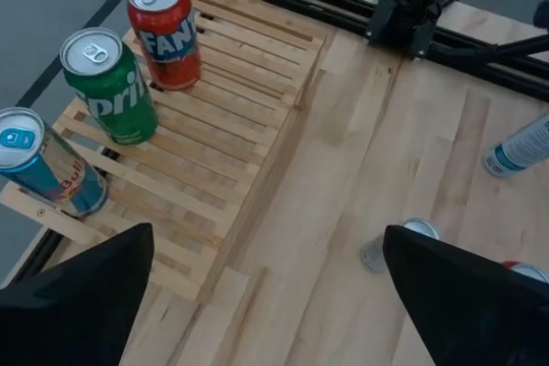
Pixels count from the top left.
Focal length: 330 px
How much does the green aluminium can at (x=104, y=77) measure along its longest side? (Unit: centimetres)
12.5

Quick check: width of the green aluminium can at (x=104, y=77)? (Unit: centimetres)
5.8

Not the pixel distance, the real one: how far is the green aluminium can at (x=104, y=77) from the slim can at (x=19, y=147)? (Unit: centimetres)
9.0

